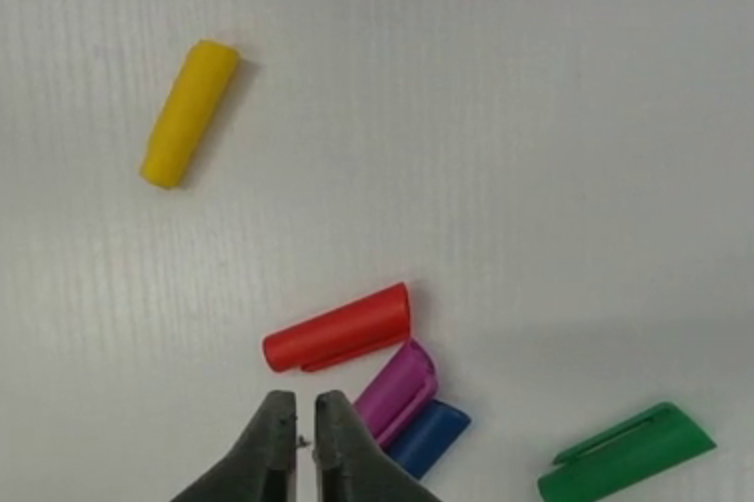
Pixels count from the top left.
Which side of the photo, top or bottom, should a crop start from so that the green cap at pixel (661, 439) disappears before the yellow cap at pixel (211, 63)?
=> bottom
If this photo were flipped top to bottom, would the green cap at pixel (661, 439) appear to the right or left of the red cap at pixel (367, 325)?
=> right
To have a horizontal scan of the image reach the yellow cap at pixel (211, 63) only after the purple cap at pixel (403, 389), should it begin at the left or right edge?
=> right
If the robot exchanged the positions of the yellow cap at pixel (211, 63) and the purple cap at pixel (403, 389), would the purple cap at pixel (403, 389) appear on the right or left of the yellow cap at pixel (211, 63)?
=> left
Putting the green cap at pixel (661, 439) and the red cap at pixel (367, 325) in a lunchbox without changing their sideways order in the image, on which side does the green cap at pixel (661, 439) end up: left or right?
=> right
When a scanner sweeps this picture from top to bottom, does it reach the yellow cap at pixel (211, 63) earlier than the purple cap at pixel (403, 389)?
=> yes
